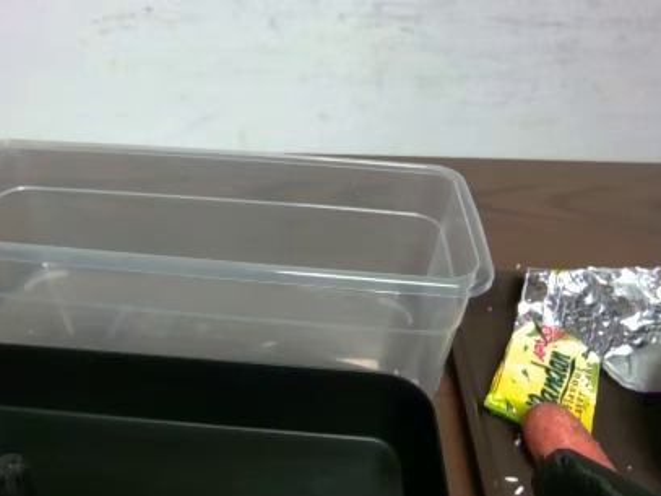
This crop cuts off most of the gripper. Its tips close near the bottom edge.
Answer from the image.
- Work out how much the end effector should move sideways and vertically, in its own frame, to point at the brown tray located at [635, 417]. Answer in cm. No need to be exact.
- 20cm to the right / 12cm down
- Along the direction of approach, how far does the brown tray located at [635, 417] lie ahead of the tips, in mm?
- approx. 162mm
